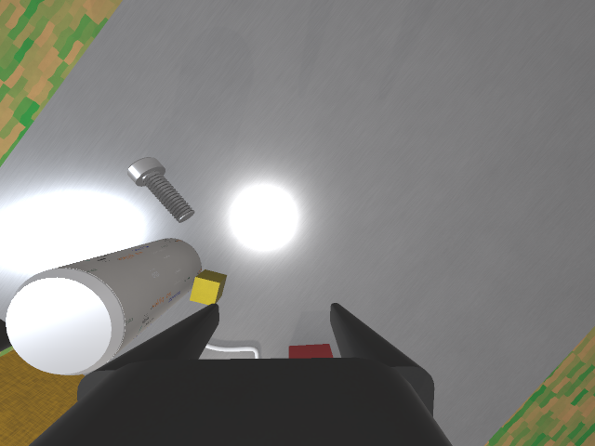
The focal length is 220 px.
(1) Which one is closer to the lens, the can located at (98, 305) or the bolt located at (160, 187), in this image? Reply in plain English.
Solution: Comparing how far the can located at (98, 305) and the bolt located at (160, 187) are from the camera, the nearer is the can.
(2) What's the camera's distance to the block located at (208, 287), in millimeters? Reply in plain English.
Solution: From the viewpoint of this photo, the block located at (208, 287) is 223 millimeters away.
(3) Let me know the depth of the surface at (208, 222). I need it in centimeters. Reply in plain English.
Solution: The distance from the camera to the surface at (208, 222) is 24.3 centimeters.
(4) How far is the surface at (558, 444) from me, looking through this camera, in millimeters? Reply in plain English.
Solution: Looking through the camera, the surface at (558, 444) is about 1005 millimeters away.
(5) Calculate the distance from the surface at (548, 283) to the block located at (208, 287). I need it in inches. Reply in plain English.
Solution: The real-world distance between the surface at (548, 283) and the block located at (208, 287) is approximately 15.7 inches.
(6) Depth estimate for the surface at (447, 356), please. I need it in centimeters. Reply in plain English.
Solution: Looking through the camera, the surface at (447, 356) is about 26.6 centimeters away.
